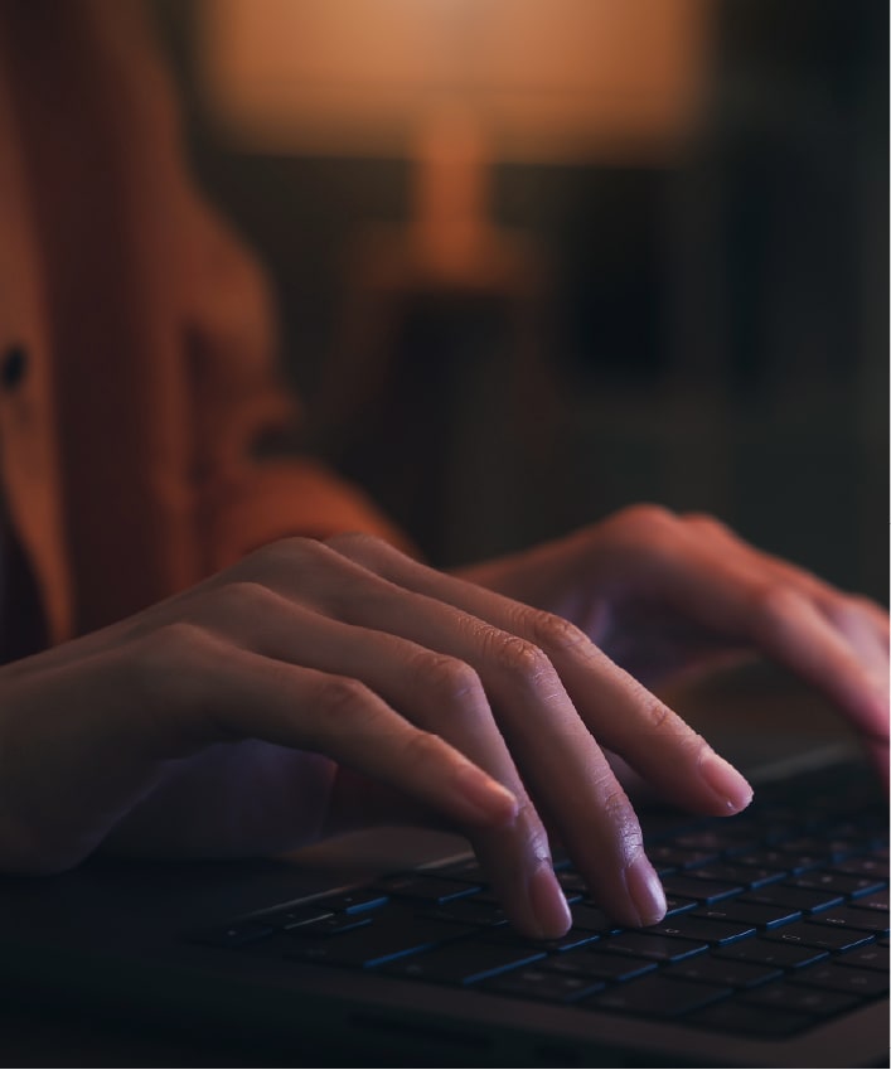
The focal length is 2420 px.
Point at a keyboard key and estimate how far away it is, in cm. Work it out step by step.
Location: (376, 942)
Opposite edges: (286, 957), (471, 929)
Apparent size = √((471 − 286)² + (957 − 929)²) = 187 px
Physical size ≈ 3.0 cm
Distance from the camera = focal length × physical size / apparent size = 2420 × 3.0 / 187 = 38.8 cm
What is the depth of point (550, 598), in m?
0.560
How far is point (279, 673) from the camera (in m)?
0.403
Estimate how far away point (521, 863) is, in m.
0.390
